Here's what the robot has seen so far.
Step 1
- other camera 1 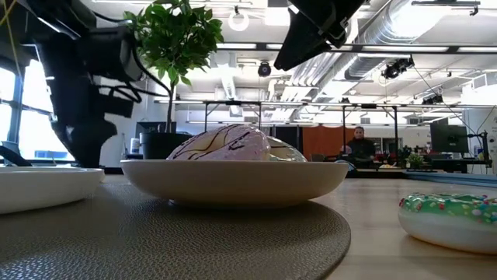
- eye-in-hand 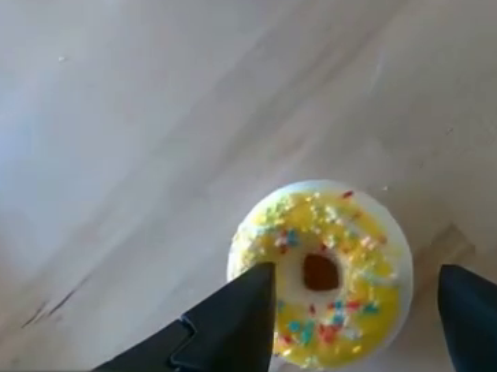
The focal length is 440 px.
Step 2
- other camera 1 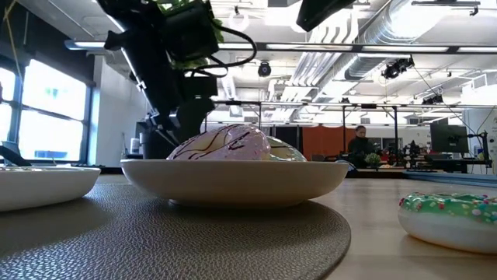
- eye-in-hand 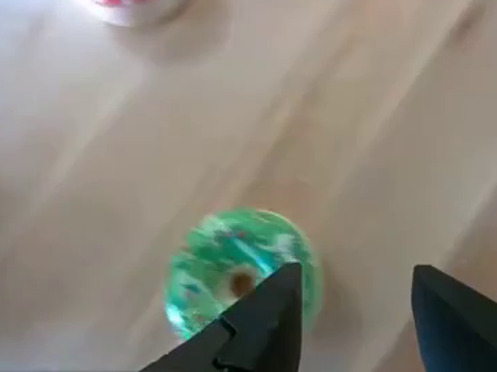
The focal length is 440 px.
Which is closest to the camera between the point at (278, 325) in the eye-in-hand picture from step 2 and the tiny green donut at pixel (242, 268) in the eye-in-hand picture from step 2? the point at (278, 325) in the eye-in-hand picture from step 2
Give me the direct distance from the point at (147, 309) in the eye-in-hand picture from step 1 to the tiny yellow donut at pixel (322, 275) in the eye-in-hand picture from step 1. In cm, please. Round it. roughly 6 cm
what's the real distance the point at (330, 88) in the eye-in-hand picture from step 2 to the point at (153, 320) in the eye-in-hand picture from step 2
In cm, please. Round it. roughly 11 cm
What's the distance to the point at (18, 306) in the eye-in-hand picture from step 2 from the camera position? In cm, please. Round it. roughly 18 cm
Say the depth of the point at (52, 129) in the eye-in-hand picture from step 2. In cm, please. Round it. roughly 20 cm
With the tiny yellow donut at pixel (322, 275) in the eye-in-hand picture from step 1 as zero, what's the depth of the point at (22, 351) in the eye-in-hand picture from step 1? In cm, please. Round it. roughly 5 cm
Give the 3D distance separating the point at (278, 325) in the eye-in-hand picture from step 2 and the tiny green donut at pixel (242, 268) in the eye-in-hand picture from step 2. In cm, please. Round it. roughly 7 cm
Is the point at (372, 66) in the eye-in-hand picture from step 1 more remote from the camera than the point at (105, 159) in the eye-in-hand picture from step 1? nope
